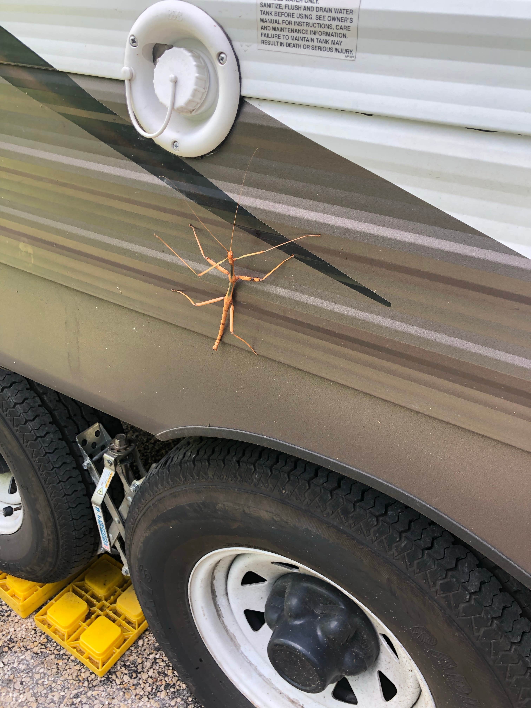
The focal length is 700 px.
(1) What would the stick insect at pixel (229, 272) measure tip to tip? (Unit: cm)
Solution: ~22 centimeters
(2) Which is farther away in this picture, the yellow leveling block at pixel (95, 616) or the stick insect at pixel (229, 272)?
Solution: the yellow leveling block
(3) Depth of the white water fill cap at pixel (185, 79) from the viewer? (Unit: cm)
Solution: ~65 centimeters
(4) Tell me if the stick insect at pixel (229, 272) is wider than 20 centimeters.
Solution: no
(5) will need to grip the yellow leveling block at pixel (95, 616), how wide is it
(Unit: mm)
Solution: ~180 millimeters
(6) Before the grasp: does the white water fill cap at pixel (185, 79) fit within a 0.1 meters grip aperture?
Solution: yes
